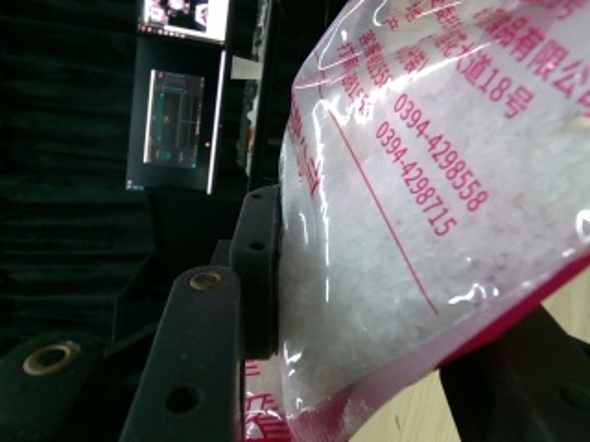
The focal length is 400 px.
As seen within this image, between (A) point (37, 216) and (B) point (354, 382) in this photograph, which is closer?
(B) point (354, 382)

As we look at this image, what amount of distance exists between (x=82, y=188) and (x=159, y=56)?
804 mm

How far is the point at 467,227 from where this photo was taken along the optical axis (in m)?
0.062

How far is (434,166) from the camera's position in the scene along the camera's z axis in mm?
67

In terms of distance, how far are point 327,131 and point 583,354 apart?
0.203 ft

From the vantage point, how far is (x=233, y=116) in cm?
164.3

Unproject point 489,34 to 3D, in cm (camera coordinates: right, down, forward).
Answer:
(3.3, -3.1, 6.6)

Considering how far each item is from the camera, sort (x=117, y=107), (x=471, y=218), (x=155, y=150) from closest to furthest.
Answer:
1. (x=471, y=218)
2. (x=155, y=150)
3. (x=117, y=107)

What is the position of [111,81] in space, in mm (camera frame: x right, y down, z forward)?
(-850, -646, 1864)

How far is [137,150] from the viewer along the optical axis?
1.641m

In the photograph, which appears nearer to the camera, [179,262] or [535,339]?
[535,339]

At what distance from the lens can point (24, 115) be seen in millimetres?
1864

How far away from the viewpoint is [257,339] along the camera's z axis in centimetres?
8.9

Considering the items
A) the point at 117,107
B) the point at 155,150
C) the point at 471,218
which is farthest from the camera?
the point at 117,107

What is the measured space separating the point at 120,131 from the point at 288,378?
2.055m

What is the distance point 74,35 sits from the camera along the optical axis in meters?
1.807

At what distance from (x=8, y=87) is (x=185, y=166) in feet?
3.122

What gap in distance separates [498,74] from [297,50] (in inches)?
75.34

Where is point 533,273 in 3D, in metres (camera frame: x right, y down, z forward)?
(0.033, 0.007, 0.055)

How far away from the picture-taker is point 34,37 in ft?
5.897

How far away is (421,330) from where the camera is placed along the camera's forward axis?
6.4cm

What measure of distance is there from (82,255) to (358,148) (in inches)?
87.97
